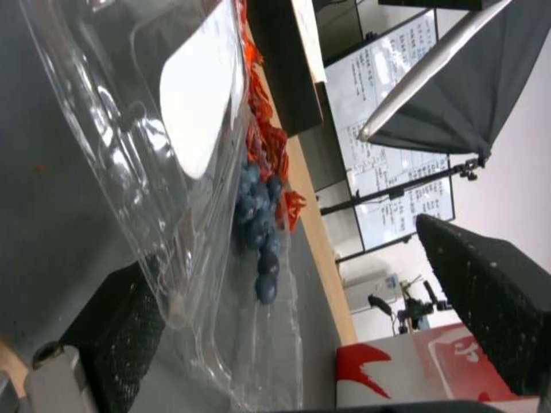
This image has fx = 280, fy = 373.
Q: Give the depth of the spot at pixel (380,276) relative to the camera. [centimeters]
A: 300.2 centimeters
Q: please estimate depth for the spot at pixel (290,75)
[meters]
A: 0.500 meters
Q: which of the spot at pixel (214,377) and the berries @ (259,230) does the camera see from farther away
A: the berries @ (259,230)
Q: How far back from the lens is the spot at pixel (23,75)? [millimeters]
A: 108 millimeters
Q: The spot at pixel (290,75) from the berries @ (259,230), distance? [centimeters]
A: 32.9 centimeters
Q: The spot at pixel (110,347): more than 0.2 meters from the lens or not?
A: no
